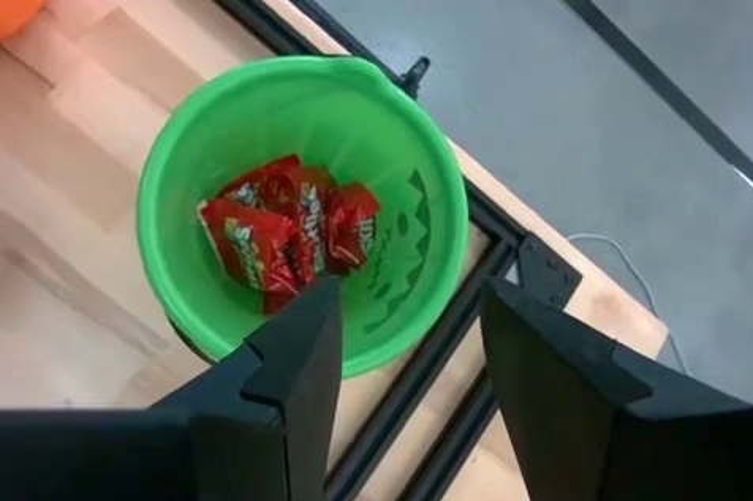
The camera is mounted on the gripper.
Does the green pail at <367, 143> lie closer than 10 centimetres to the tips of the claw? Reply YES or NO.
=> NO
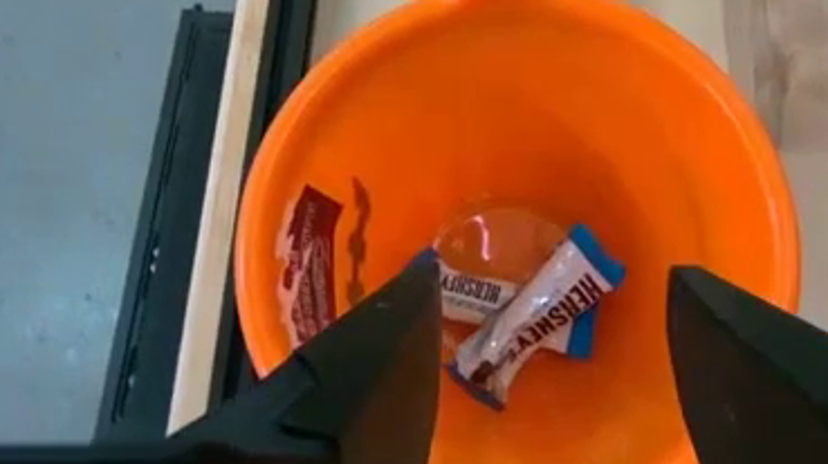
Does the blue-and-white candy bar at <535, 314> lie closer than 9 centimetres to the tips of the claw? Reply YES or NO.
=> NO
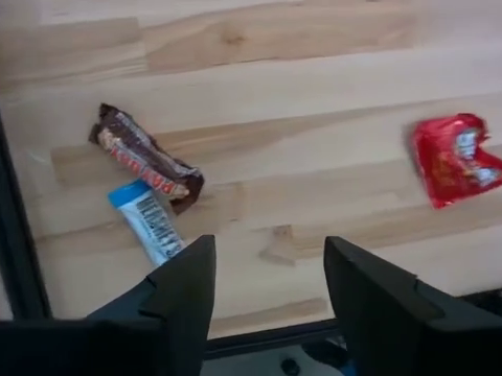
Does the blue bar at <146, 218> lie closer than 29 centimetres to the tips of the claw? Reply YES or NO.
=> YES
